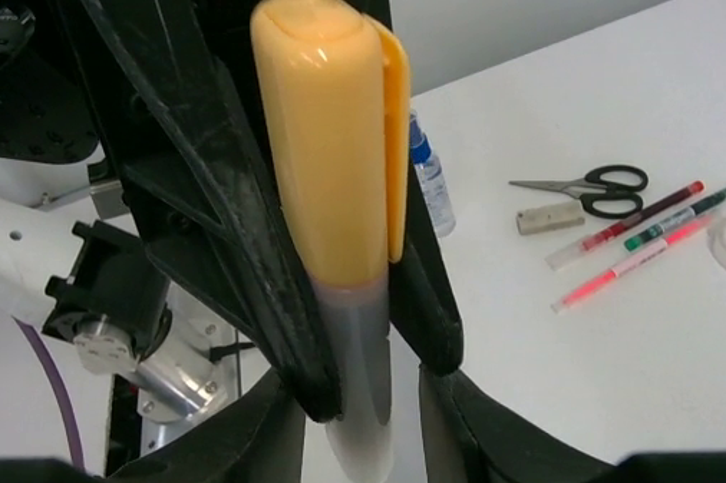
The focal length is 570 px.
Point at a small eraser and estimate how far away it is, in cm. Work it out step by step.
Pixel: (563, 215)
Opposite edges: (517, 224), (583, 212)
Size in pixels = √((583 − 517)² + (224 − 212)²) = 67 px
Real size ≈ 5.5 cm
Depth = focal length × real size ÷ size in pixels = 570 × 5.5 ÷ 67 = 46.8 cm
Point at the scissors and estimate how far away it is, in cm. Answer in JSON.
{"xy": [591, 189], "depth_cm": 49.0}
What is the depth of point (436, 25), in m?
0.673
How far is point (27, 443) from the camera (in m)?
0.507
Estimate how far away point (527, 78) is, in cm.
60.0
